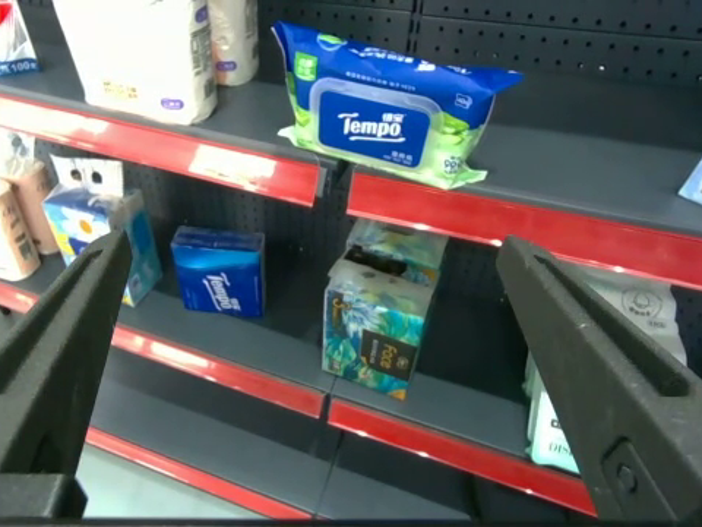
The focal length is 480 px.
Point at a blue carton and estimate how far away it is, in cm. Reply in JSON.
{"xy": [220, 271], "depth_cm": 80.0}
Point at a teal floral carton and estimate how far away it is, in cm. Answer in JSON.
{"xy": [383, 316], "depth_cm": 61.9}
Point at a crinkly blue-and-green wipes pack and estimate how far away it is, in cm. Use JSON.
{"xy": [391, 101], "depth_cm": 39.0}
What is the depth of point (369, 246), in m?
0.67
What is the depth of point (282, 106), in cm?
54.4
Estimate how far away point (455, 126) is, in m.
0.38
